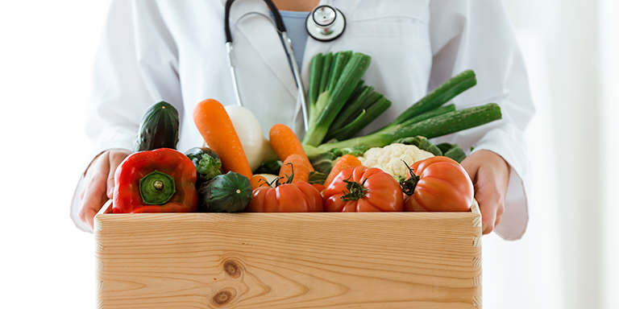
<question>What length does the red tomato @ (363, 191) have? Give it in mm. Roughly is fine.</question>
<answer>Approximately 73 mm.</answer>
<question>Can you estimate how wide the carrot @ (221, 136) actually is? Give it in mm. Roughly is fine.</question>
<answer>Approximately 36 mm.</answer>
<question>What's the actual width across the red bell pepper? Give it in mm. Roughly is fine.</question>
<answer>Approximately 73 mm.</answer>
